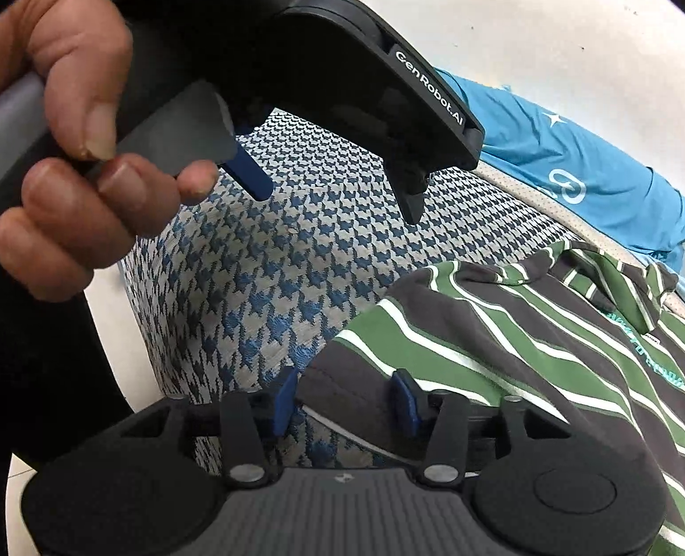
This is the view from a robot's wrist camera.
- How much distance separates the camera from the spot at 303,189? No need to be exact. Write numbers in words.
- Three hundred thirty-eight millimetres.
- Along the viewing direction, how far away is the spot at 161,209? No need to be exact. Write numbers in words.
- Eighty-nine millimetres.
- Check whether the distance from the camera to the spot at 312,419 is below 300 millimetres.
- Yes.
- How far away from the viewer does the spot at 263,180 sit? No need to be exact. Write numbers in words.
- Two hundred fifteen millimetres.
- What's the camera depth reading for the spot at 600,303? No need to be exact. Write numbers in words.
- Two hundred sixty-eight millimetres.
